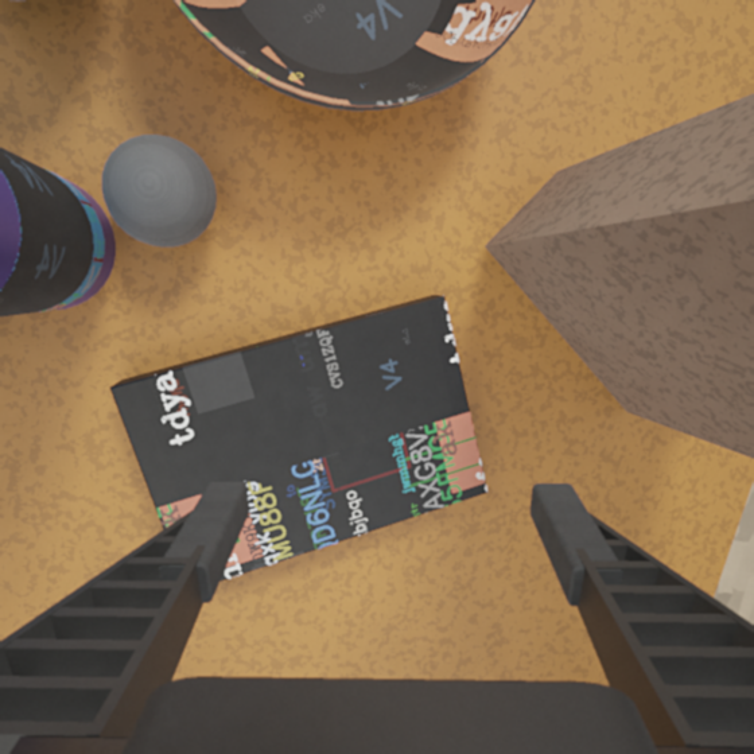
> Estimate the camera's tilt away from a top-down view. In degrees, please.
approximately 15 degrees
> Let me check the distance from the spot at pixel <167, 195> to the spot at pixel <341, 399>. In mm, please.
approximately 102 mm
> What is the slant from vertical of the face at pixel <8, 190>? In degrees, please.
approximately 1 degree
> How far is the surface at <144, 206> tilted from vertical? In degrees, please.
approximately 66 degrees
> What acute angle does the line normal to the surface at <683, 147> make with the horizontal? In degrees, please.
approximately 0 degrees
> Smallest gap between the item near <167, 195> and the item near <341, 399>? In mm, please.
approximately 46 mm
